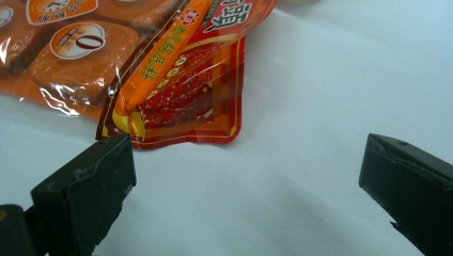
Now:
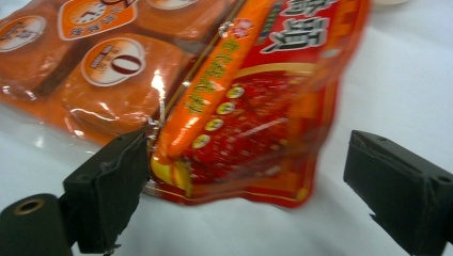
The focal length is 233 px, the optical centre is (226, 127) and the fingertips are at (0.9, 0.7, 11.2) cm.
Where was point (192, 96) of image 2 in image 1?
[147, 67]
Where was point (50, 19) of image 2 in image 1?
[18, 9]
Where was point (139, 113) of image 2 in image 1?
[101, 79]
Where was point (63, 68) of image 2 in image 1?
[31, 50]
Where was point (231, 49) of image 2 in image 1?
[180, 32]
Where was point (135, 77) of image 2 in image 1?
[97, 51]
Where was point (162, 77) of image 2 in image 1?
[121, 52]
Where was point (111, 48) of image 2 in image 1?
[76, 30]
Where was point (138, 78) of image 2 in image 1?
[100, 52]
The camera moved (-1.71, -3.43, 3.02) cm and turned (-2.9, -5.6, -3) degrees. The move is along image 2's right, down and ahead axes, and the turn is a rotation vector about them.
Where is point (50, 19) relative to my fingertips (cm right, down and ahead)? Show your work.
Same point in image 1: (18, 9)
Lens distortion: small
Without the rotation = (18, 9) rotated by (2.9, 5.6, 3) degrees = (57, -6)
Disparity in y = -6 - 19 = -25 px
Pixels from centre = -6 - 127 = -133 px
Depth = (focal length * move down - pixels from centre * move ahead) / disparity = (233 * (-3.43) - (-133) * 3.02) / (-25) = (-799.19 - (-401.66)) / (-25) = -397.53 / (-25) = 15.9 cm
Right of the camera: about -12.1 cm
Down from the camera: about -7.5 cm
Offset = (right, down, depth) - fingertips = (-12.1, -7.5, 15.9) - (0.9, 0.7, 11.2) = (-13.0, -8.2, 4.7) cm
Between the fingers? no
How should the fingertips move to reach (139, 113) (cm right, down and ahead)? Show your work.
Same point in image 1: (101, 79)
Lens distortion: small
Without the rotation = (101, 79) rotated by (2.9, 5.6, 3) degrees = (130, 63)
Disparity in y = 63 - 113 = -50 px
Pixels from centre = 63 - 127 = -64 px
Depth = (focal length * move down - pixels from centre * move ahead) / disparity = (233 * (-3.43) - (-64) * 3.02) / (-50) = (-799.19 - (-193.28)) / (-50) = -605.91 / (-50) = 12.1 cm
Right of the camera = (x - centre x) * depth / focal length = (139 - 226) * 12.1 / 233 = -4.5 cm
Down from the camera = (y - centre y) * depth / focal length = (113 - 127) * 12.1 / 233 = -0.7 cm
Offset = (right, down, depth) - fingertips = (-4.5, -0.7, 12.1) - (0.9, 0.7, 11.2) = (-5.4, -1.4, 0.9) cm
Between the fingers? no
